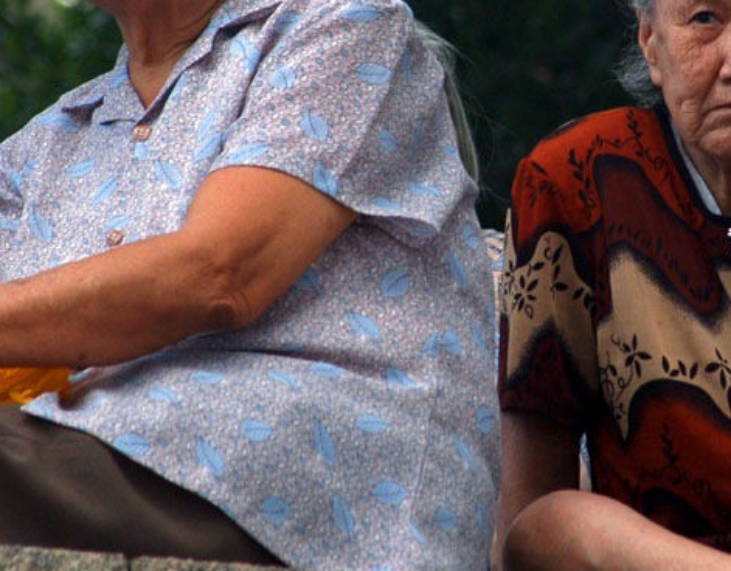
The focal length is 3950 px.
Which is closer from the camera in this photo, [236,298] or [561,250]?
[236,298]

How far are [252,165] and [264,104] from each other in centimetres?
19

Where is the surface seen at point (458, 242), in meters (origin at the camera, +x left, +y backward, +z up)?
(-0.15, -6.16, 0.07)

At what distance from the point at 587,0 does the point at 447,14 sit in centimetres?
56

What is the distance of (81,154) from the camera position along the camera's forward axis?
6.37 m

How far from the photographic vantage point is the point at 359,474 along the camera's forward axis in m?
5.55

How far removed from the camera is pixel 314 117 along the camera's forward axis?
5.73 meters

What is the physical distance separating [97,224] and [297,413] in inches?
27.9

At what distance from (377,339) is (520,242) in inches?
45.3

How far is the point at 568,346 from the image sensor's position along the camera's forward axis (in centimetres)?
675

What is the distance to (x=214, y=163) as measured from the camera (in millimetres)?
5821

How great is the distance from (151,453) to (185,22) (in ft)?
4.05

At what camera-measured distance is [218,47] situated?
20.4 ft

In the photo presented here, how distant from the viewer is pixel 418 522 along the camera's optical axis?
18.4ft

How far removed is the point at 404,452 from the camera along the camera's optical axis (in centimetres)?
564

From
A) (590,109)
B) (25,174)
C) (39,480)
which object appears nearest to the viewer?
(39,480)

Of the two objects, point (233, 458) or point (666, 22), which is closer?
point (233, 458)

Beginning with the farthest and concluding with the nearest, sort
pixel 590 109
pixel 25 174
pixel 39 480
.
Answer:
pixel 590 109
pixel 25 174
pixel 39 480

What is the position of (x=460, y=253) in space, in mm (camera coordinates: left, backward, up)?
(-147, -6143, 49)

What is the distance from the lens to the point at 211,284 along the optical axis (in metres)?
5.42

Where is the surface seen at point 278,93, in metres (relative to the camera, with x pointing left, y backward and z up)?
(0.13, -5.79, 0.28)

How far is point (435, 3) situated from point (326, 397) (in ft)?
25.9

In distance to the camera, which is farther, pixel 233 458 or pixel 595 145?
pixel 595 145
